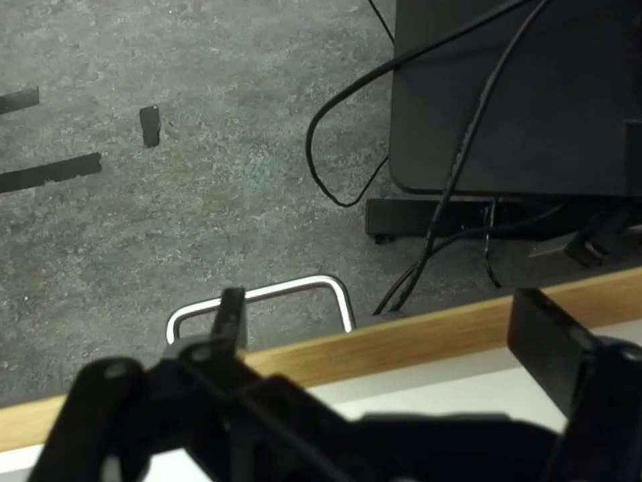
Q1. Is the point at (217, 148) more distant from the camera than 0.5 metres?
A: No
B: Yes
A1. B: Yes

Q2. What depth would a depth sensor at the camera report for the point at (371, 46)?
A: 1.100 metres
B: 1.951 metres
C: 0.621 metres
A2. A: 1.100 metres

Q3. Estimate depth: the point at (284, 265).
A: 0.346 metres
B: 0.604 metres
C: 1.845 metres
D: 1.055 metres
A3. D: 1.055 metres

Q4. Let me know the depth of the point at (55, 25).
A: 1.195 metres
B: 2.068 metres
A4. A: 1.195 metres

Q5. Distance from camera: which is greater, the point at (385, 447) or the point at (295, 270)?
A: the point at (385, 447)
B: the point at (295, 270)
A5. B: the point at (295, 270)

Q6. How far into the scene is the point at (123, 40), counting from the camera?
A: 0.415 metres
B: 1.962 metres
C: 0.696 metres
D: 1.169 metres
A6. D: 1.169 metres

